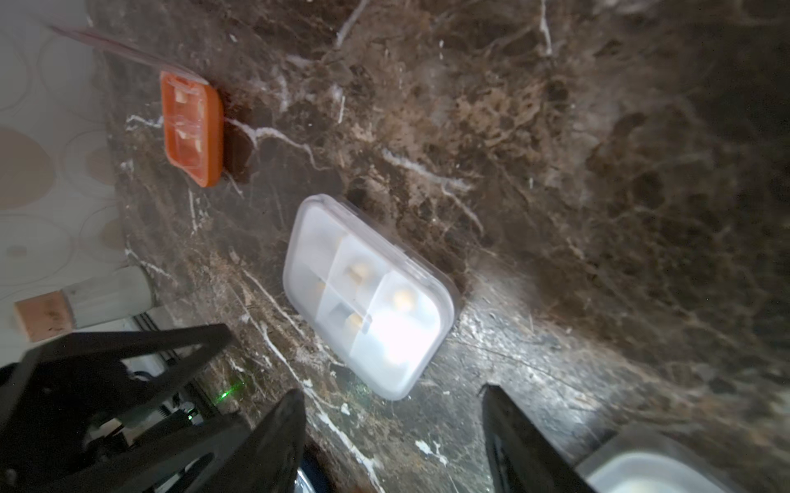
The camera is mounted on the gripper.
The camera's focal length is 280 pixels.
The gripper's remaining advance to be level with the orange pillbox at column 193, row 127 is 15.3 centimeters.
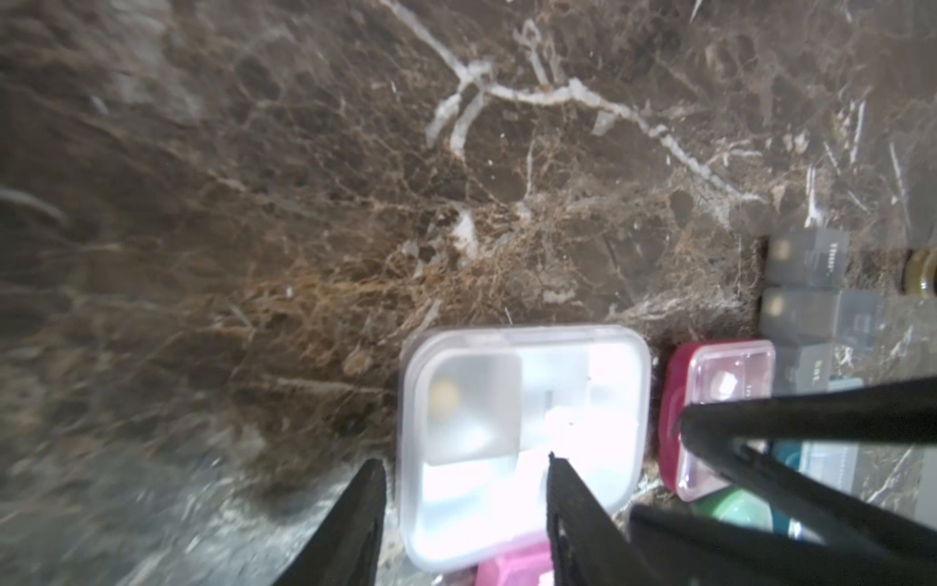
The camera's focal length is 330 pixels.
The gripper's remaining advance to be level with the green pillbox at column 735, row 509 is 4.2 centimeters.
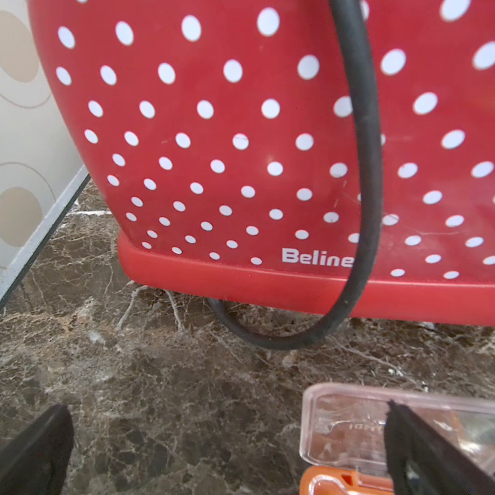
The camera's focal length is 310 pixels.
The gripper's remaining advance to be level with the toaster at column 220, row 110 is 5.6 centimeters.
